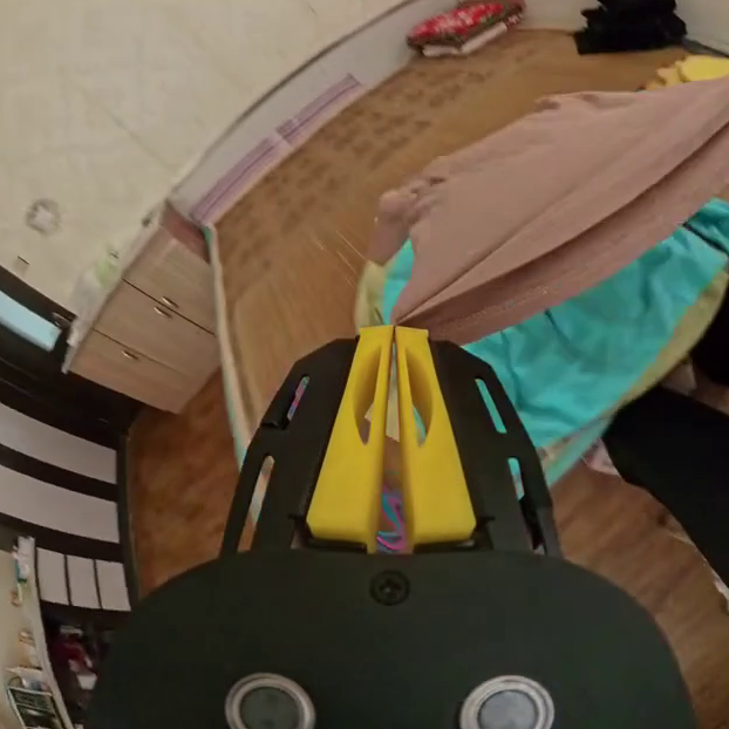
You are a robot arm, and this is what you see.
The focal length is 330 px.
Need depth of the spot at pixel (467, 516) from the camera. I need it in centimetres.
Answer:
6.5 centimetres
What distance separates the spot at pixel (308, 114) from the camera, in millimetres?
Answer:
1584 millimetres
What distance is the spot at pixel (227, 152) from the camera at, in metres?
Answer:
1.619 metres
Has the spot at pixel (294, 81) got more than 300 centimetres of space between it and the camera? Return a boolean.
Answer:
false
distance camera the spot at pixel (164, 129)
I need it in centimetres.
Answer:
138.6 centimetres
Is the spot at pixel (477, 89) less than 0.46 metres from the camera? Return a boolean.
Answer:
false
